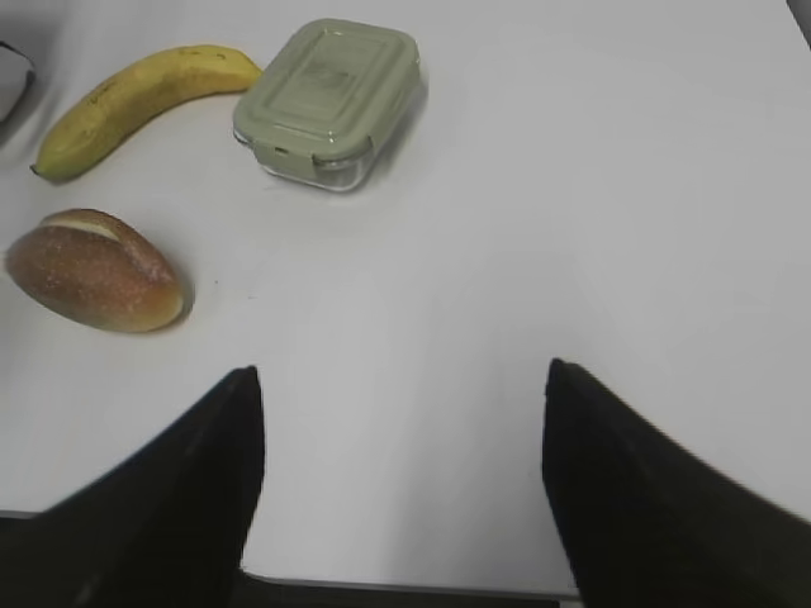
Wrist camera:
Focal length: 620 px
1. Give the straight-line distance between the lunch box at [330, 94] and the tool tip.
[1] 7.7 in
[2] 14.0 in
2
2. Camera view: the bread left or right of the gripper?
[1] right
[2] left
2
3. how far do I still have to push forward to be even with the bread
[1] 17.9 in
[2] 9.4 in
2
